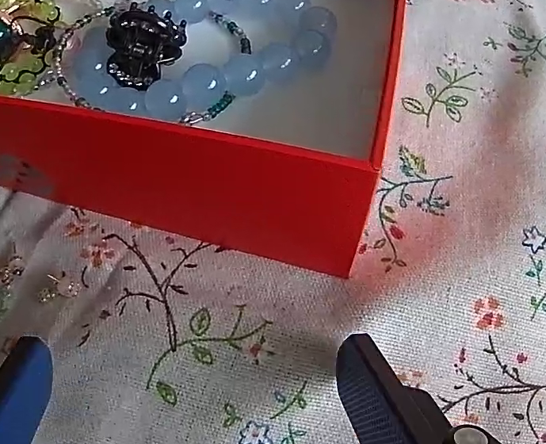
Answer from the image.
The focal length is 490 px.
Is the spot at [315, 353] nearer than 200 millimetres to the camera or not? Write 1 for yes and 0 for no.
1
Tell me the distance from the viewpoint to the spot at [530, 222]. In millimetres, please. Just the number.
148
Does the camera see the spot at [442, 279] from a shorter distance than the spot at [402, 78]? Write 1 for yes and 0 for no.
1
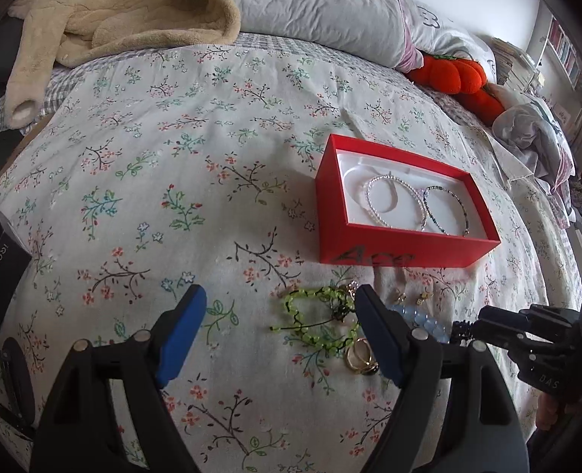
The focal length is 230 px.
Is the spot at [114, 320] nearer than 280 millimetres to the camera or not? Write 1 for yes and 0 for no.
1
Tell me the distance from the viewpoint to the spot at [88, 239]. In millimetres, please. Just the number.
135
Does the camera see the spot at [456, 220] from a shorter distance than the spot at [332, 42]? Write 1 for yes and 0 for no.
1
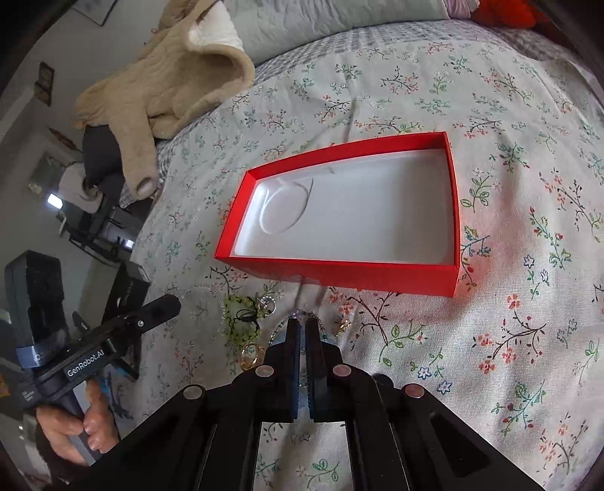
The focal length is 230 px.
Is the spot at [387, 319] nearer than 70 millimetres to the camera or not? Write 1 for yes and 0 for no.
0
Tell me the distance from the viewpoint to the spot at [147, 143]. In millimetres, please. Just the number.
641
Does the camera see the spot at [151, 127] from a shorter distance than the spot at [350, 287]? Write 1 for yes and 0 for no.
0
